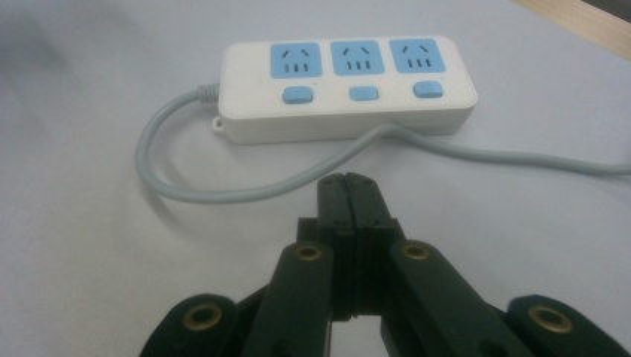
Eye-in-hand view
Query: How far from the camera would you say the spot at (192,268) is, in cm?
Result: That's 18.1 cm.
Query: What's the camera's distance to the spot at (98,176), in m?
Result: 0.209 m from the camera.
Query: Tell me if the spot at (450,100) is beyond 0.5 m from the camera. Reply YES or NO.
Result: NO
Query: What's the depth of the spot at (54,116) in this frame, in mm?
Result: 231 mm, roughly.
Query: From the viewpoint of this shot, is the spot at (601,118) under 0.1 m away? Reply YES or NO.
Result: NO
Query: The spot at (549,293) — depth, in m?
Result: It's roughly 0.179 m from the lens.
